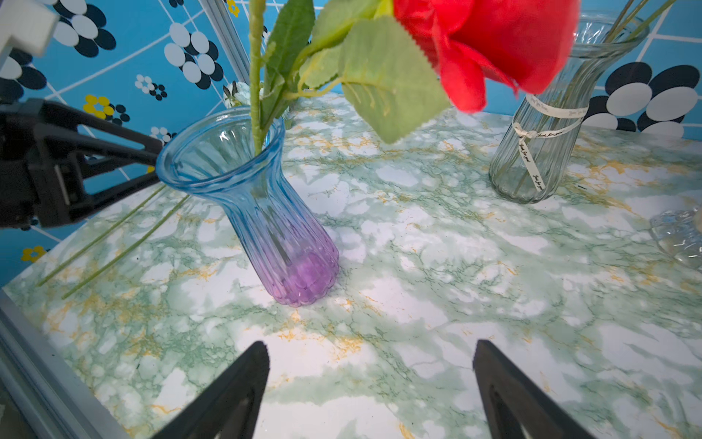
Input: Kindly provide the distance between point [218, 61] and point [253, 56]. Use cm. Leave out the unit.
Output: 79.3
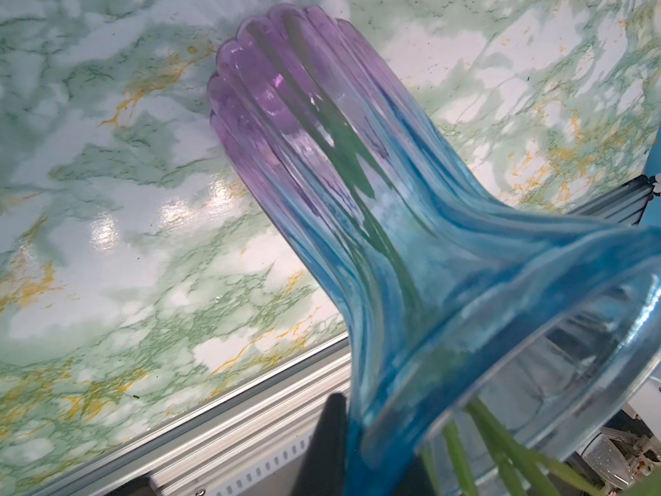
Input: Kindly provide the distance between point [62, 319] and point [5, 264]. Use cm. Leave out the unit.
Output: 5.0
